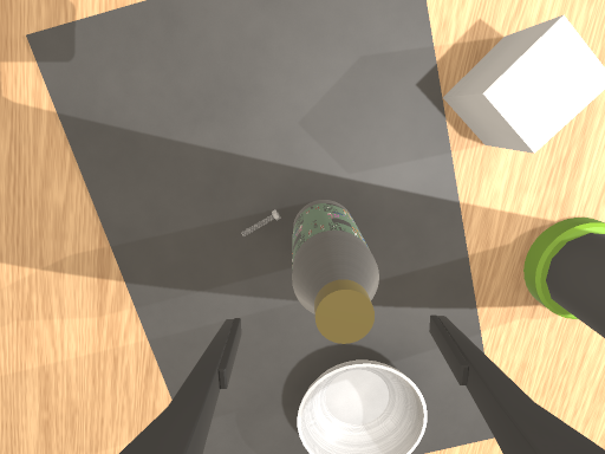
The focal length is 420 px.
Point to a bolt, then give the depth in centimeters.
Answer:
(262,222), 36.1 centimeters

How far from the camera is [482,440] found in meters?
0.431

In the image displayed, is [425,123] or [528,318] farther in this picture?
[528,318]

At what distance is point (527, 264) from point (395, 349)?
143 mm

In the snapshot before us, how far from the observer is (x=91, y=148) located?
348 mm

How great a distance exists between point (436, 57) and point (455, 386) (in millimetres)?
305

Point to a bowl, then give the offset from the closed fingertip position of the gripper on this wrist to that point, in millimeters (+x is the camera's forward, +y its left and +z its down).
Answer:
(362,412), offset (274, -48, 150)

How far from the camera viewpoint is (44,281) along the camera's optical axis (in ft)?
1.247

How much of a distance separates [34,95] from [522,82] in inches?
14.31

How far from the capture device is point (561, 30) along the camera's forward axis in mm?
261

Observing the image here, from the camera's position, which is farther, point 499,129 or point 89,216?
point 89,216

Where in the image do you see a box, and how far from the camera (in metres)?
(528,86), 0.269 metres

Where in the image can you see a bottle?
(333, 271)

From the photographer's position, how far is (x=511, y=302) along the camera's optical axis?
1.291ft

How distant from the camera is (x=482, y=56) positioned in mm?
337

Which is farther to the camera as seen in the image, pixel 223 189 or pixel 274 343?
pixel 274 343

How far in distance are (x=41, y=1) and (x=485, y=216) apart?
39.9 centimetres

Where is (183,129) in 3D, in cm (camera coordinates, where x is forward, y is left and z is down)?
(34.5, 9.8, -8.0)

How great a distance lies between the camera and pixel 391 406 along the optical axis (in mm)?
411

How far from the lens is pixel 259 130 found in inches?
13.64

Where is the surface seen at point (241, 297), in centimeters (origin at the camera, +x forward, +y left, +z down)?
(38.5, 5.6, 6.4)
